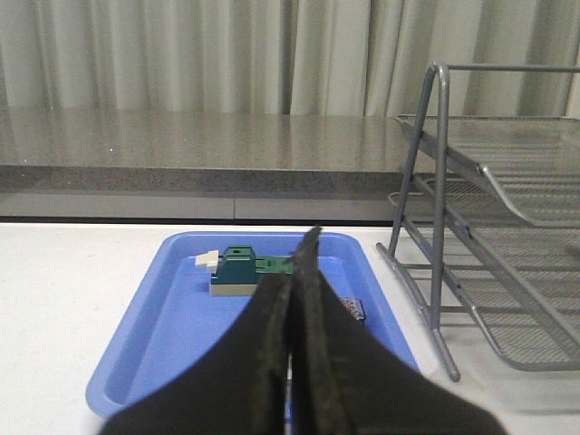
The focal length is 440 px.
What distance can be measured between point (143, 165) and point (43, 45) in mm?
744

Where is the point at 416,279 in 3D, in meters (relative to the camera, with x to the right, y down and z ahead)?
(0.159, 0.104, 0.565)

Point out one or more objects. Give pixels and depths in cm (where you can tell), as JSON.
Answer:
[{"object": "button", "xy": [353, 311]}, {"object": "green block", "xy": [243, 273], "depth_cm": 51.2}, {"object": "blue tray", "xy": [164, 354], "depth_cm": 41.9}]

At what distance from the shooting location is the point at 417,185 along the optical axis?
0.534m

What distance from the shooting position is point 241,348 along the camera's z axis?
0.079 m

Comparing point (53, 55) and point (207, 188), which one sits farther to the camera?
point (53, 55)

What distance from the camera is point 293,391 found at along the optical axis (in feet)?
0.322

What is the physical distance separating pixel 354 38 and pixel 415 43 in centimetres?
17.1

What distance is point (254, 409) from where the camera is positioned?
60 mm

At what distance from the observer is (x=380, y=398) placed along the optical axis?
62mm

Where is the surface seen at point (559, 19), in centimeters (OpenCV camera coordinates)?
(73.0, -48.3, 121.4)

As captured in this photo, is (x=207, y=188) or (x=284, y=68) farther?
(x=284, y=68)

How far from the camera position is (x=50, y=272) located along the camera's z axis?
22.32 inches

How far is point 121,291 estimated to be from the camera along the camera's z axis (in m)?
0.530

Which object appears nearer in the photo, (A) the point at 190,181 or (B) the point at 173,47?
(A) the point at 190,181

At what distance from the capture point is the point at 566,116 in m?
1.285

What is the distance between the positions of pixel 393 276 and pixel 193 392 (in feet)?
1.796

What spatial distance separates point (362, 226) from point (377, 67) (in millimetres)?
641
